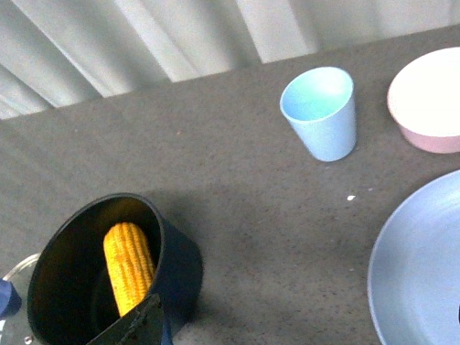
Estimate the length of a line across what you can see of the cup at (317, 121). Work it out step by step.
Real span ≈ 9.6 cm
Edges: (315, 69), (320, 159)
Span in pixels = √((320 − 315)² + (159 − 69)²) = 90 px
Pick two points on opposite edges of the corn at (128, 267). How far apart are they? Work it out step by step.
Real span ≈ 4.7 cm
Edges: (108, 272), (152, 262)
Span in pixels = √((152 − 108)² + (272 − 262)²) = 45 px
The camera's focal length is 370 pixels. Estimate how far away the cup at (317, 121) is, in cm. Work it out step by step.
Depth = focal length × real span ÷ span in pixels = 370 × 9.6 ÷ 90 = 39.5 cm
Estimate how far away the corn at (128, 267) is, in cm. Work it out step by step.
Depth = focal length × real span ÷ span in pixels = 370 × 4.7 ÷ 45 = 38.6 cm
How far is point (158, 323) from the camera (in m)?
0.097
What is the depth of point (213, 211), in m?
0.451
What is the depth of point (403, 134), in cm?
40.6
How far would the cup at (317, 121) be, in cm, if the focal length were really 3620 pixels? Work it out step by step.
Depth = focal length × real span ÷ span in pixels = 3620 × 9.6 ÷ 90 = 386.1 cm
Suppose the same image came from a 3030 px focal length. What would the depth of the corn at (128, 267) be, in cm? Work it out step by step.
Depth = focal length × real span ÷ span in pixels = 3030 × 4.7 ÷ 45 = 316.5 cm
